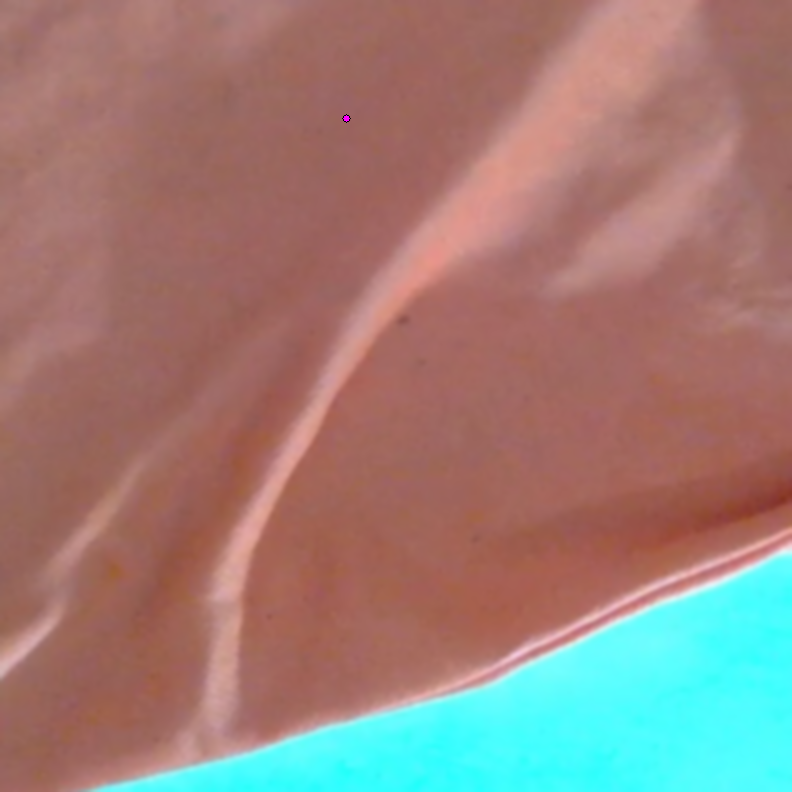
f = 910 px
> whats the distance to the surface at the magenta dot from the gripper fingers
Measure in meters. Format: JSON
{"estimate_m": 0.152}
